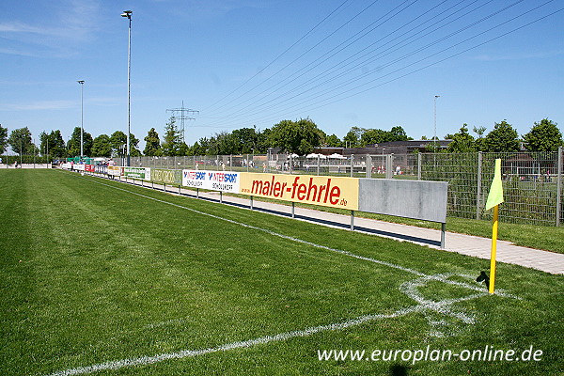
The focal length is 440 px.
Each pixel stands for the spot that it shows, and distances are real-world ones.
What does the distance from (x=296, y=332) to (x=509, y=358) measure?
6.65 ft

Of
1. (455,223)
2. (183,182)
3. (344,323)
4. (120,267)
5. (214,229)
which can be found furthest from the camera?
(183,182)

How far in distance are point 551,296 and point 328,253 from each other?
3.86 meters

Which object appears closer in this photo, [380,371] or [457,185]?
[380,371]

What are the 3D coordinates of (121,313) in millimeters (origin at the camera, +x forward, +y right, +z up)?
(5199, -1887, -1478)

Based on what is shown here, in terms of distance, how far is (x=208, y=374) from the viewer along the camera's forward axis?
376 centimetres

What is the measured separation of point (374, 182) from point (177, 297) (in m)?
6.93

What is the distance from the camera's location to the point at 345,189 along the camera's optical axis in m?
12.3

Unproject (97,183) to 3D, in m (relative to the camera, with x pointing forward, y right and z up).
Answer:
(35.12, -14.69, 0.34)

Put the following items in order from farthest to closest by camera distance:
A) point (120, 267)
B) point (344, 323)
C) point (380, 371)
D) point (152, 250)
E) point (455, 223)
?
1. point (455, 223)
2. point (152, 250)
3. point (120, 267)
4. point (344, 323)
5. point (380, 371)

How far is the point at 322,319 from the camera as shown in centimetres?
500

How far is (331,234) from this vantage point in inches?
436

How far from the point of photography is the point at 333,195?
12.8 m

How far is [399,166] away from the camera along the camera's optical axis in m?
18.0

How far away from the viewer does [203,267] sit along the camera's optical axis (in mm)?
7430

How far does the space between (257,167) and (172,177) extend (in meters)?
5.20

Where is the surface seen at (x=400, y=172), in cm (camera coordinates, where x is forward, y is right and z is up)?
(1825, 492, 64)

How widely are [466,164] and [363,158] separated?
463 cm

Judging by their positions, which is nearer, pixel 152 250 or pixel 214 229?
pixel 152 250

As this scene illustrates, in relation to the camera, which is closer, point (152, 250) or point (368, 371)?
point (368, 371)

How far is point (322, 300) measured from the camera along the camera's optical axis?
5.68 metres

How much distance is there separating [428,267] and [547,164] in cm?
775

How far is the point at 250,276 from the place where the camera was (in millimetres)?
6855
